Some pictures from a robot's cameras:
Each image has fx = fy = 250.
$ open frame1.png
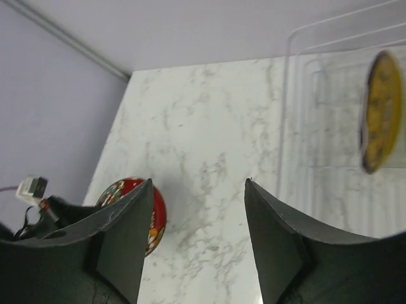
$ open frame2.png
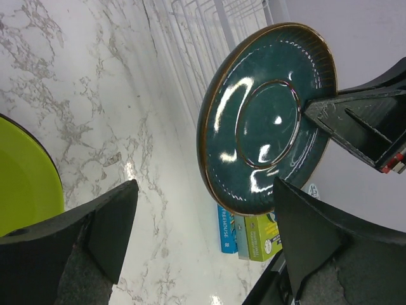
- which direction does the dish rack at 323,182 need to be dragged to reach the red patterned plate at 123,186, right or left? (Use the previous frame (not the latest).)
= left
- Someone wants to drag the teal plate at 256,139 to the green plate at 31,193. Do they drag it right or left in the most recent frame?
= left
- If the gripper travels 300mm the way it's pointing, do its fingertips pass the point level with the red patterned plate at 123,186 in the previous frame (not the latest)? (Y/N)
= Y
